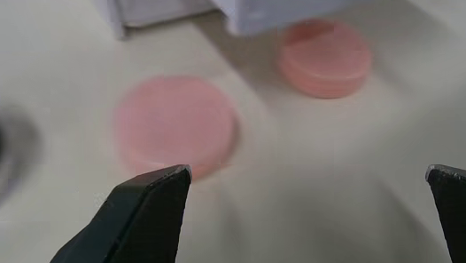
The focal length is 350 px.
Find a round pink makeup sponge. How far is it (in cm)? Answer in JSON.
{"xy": [325, 59], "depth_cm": 20.5}
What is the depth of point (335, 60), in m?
0.206
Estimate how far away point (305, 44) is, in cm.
20.9
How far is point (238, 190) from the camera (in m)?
0.159
